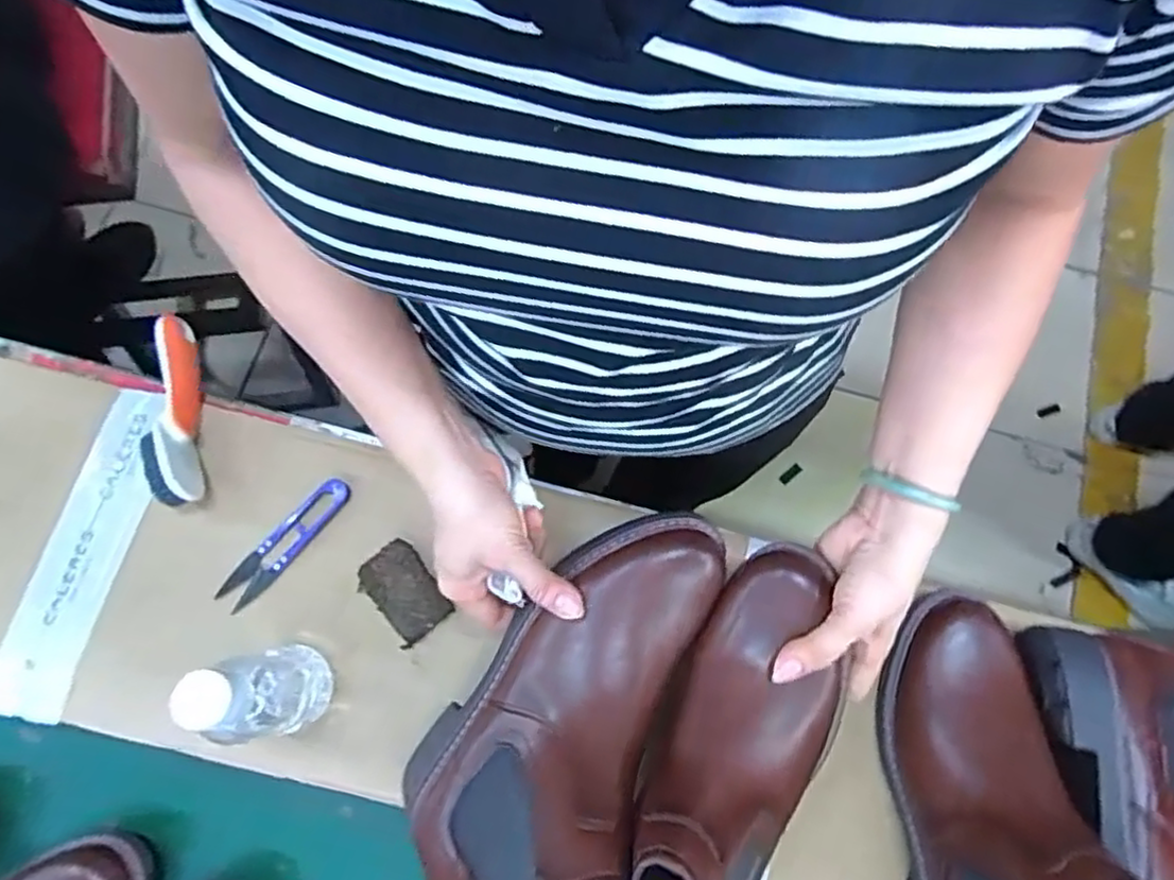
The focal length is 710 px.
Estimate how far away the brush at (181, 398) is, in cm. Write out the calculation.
Opposite edges: (165, 314), (176, 507)
Physical size parallel to the image plane ~ 14.9 cm
Apparent size = sqrt((176 - 165)**2 + (507 - 314)**2) = 193 px
Distance from the camera = focal length * physical size / apparent size = 710 * 14.9 / 193 = 54.8 cm
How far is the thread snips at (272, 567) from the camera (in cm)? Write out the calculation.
Opposite edges: (219, 599), (340, 478)
Physical size parallel to the image plane ~ 12.9 cm
Apparent size = sqrt((340 - 219)**2 + (599 - 478)**2) = 171 px
Distance from the camera = focal length * physical size / apparent size = 710 * 12.9 / 171 = 53.6 cm
